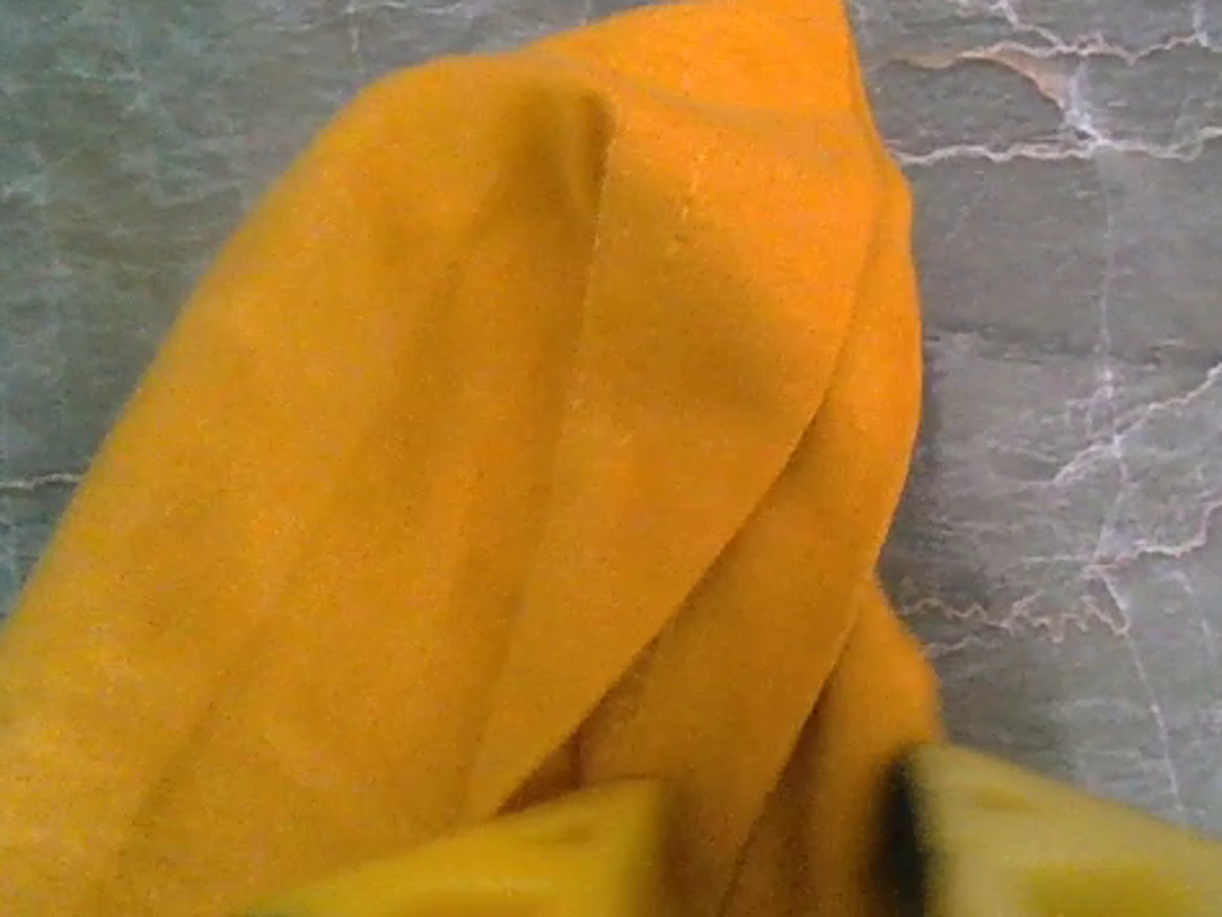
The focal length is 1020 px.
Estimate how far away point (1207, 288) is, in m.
0.10
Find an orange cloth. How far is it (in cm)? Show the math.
Location: (485, 498)
Edge pixels: (72, 510), (893, 507)
Size in the image = sqrt((893 - 72)**2 + (510 - 507)**2) = 821 px
Actual size ~ 7.3 cm
Depth = focal length * actual size / size in the image = 1020 * 7.3 / 821 = 9.1 cm
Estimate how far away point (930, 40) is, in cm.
10.0
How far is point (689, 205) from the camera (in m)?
0.09
